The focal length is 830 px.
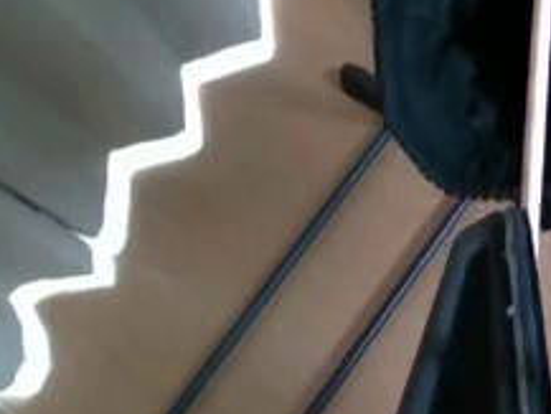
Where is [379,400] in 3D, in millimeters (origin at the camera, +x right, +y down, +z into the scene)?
(143, 265, 1116)

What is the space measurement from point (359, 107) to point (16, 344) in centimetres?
60.3

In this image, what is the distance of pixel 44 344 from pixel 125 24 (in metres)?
0.480

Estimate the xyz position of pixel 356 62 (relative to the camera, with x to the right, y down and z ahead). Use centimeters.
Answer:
(13.1, -22.3, 130.3)

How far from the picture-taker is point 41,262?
124.9 centimetres

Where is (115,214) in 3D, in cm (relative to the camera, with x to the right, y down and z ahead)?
(-22.3, 1.4, 130.7)

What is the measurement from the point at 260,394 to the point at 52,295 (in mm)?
343

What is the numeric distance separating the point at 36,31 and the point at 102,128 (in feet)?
0.646

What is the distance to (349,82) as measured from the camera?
1.278 metres

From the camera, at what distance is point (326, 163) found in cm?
125.7

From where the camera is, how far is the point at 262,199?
126.8 centimetres

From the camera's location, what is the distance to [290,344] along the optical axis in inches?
46.52

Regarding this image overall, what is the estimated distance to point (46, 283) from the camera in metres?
1.280

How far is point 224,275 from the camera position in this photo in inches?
49.05

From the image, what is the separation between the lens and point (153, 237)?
1299mm

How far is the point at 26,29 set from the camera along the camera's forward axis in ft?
3.395

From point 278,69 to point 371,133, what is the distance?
18.7cm
